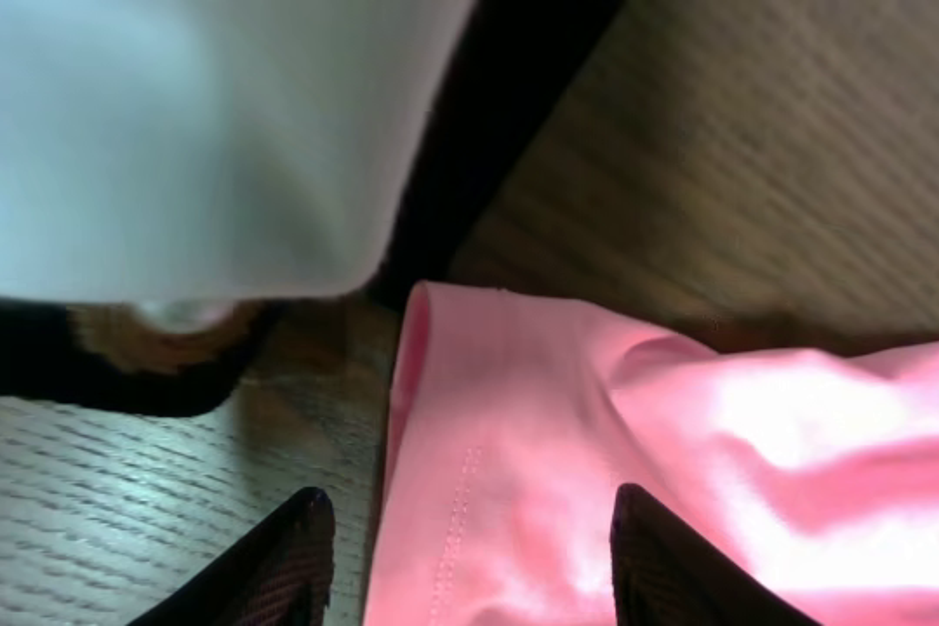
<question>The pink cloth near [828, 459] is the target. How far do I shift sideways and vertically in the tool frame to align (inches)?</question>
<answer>4.0 to the right and 1.2 down</answer>
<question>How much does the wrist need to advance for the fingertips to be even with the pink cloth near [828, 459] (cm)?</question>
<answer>4.9</answer>
